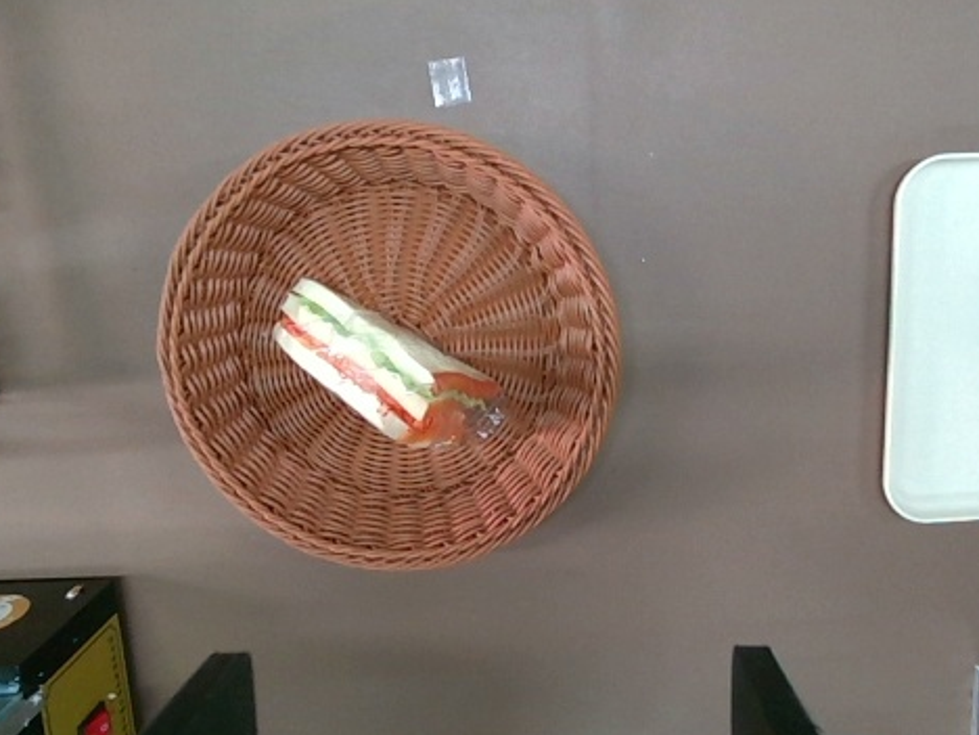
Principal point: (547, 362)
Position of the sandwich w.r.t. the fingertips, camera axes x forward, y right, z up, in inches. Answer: (12.1, -3.3, 2.1)
